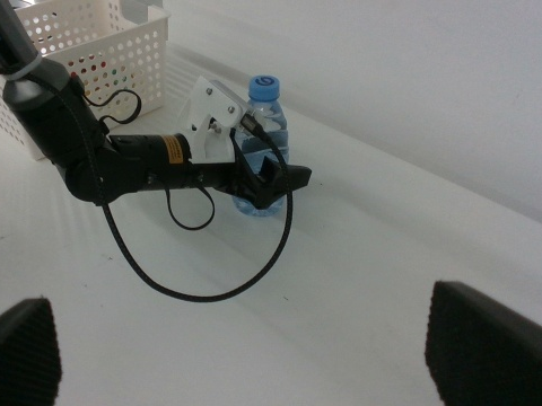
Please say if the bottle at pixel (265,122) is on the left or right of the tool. My answer: right.
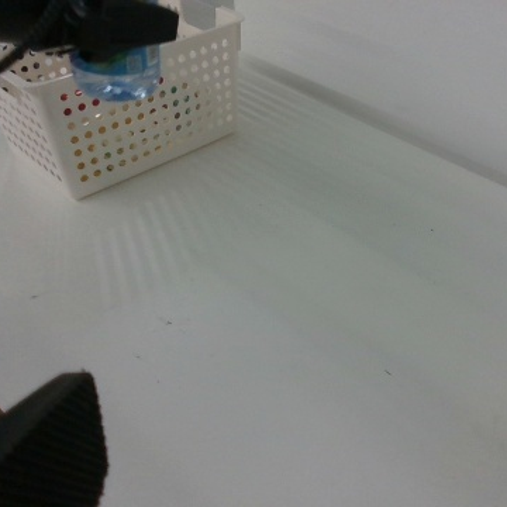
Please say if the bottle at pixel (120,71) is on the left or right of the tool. My answer: left.
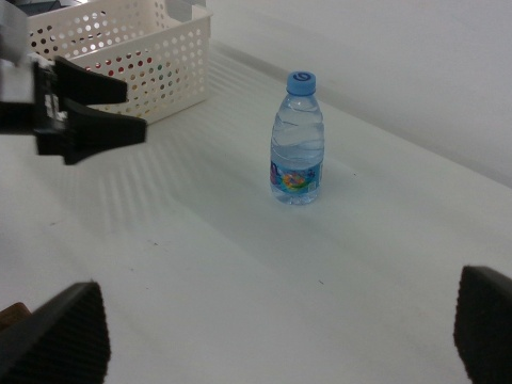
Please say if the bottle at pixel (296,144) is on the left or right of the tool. My answer: right.
